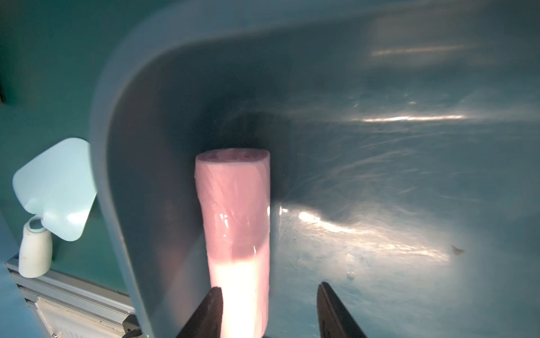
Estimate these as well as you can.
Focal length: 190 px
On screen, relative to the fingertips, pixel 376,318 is lower.
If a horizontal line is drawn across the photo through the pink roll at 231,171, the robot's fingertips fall below it.
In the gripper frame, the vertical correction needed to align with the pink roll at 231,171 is 0.05 metres up.
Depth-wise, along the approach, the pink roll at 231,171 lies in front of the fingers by 0.02 metres.
